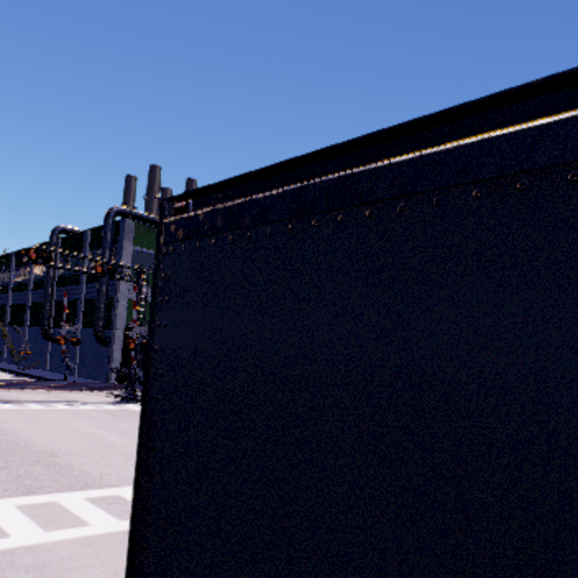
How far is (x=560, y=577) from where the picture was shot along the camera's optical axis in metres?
1.12

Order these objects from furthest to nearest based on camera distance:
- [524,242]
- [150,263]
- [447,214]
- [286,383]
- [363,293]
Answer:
1. [150,263]
2. [286,383]
3. [363,293]
4. [447,214]
5. [524,242]

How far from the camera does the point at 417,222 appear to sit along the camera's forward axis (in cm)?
159

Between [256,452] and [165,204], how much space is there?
1.36m

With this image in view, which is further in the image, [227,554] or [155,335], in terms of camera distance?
[155,335]

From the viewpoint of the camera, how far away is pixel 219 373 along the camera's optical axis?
216 cm

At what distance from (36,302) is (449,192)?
6907 cm

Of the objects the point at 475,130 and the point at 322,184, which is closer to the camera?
the point at 475,130

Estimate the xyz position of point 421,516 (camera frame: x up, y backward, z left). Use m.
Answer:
(-0.64, -1.39, -0.37)

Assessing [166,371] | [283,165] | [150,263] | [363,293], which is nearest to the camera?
[363,293]

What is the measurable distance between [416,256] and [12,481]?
1317 cm

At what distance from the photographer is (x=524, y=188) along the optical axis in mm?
1376

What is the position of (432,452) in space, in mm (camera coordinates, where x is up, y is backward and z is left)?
(-456, -1407, -399)

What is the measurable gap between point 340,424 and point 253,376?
0.47 metres

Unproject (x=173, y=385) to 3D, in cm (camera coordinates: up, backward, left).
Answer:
(-45, -240, 54)

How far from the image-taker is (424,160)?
160 centimetres

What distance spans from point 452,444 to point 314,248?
0.83 meters

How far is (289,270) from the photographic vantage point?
1958 mm

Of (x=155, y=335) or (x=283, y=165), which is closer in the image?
(x=283, y=165)

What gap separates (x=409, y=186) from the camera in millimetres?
1620

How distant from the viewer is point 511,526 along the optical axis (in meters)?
1.22

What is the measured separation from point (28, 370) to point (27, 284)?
14284mm

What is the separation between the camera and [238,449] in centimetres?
199
